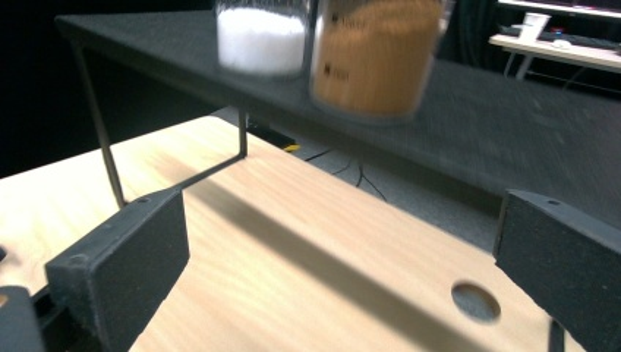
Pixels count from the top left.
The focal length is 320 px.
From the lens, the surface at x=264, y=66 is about 222 millimeters away.
